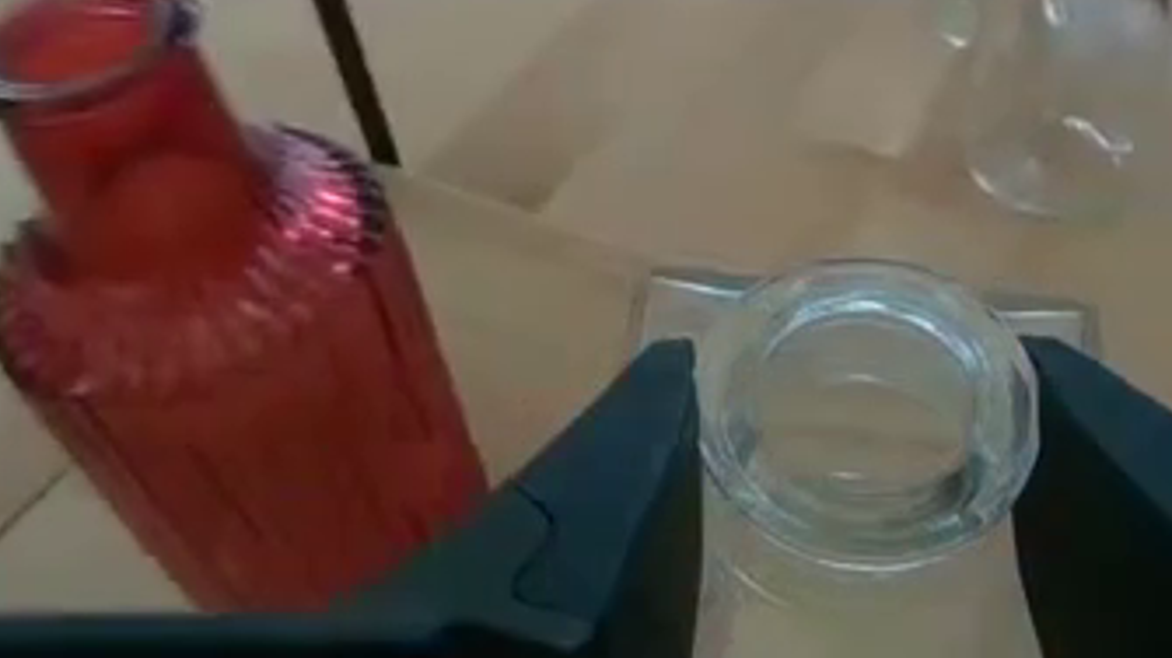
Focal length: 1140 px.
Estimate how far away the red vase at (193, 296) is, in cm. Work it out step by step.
Actual size: about 5.5 cm
Edge pixels: (40, 411), (365, 168)
Apparent size = sqrt((365 - 40)^2 + (411 - 168)^2) = 406 px
Depth = focal length * actual size / apparent size = 1140 * 5.5 / 406 = 15.4 cm
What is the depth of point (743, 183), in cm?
36.6
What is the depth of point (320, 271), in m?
0.16
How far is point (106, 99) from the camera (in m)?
0.14
